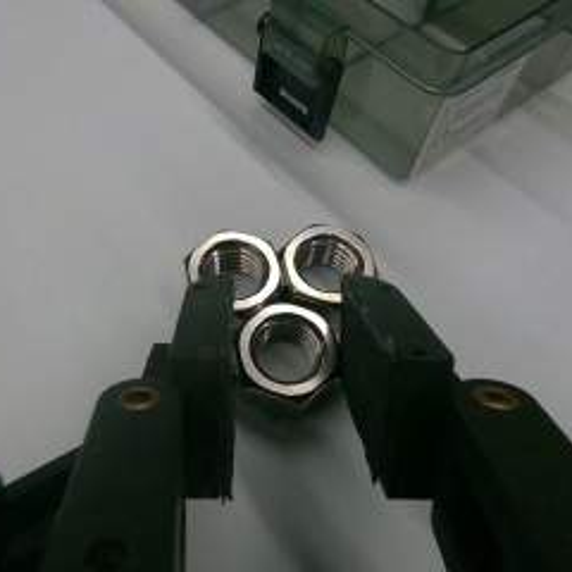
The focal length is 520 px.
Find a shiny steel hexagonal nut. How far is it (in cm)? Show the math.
Position in the image: (232, 253)
Edge pixels: (201, 243), (275, 291)
Size in pixels = sqrt((275 - 201)^2 + (291 - 243)^2) = 88 px
True size: about 1.8 cm
Depth = focal length * true size / size in pixels = 520 * 1.8 / 88 = 10.6 cm
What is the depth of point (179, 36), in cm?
17.5
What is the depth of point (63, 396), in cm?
11.1
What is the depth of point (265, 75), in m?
0.14
